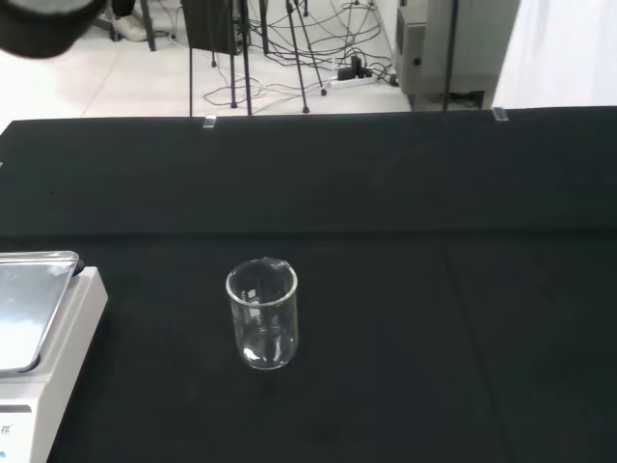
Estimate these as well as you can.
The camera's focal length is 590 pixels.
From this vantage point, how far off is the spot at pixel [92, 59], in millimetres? The spot at pixel [92, 59] sits about 2915 millimetres away.
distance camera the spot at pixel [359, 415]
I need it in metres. Its depth is about 0.557 metres.
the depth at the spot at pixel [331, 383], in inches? Depth: 23.0 inches.
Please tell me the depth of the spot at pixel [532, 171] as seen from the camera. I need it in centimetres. It's about 88.7 centimetres away.
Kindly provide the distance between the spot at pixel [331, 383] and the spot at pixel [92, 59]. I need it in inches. Somewhere around 108.8 inches.
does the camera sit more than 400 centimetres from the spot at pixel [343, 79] no
